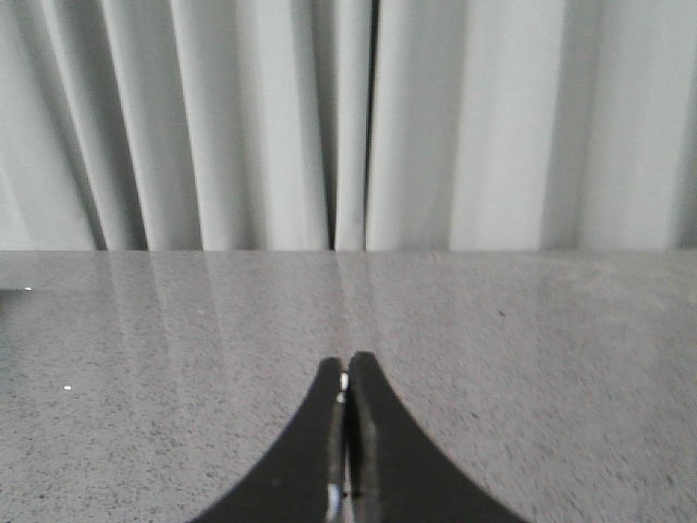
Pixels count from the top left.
<question>What's the depth to point (257, 253)? Answer in centimeters.</question>
<answer>76.6</answer>
<question>What's the depth to point (329, 65)? Answer in centimeters.</question>
<answer>68.9</answer>
<question>What's the depth to point (246, 246)? Answer in centimeters.</question>
<answer>80.8</answer>
